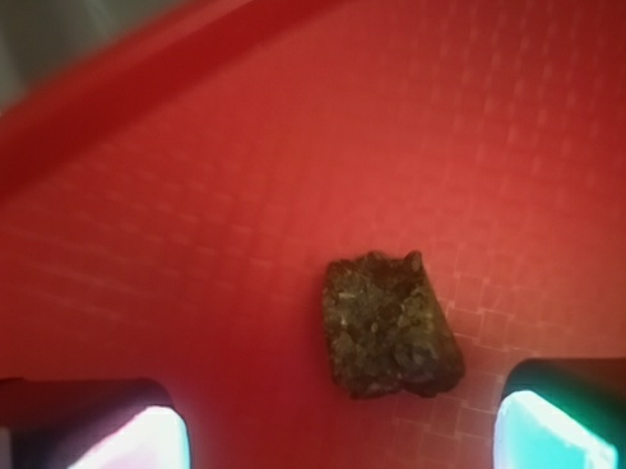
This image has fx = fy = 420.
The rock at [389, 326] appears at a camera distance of 0.09 m.
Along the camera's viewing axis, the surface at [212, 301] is 0.12 m out.
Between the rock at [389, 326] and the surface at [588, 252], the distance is 0.07 m.
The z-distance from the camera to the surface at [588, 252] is 0.12 m.
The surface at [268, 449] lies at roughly 0.11 m from the camera.
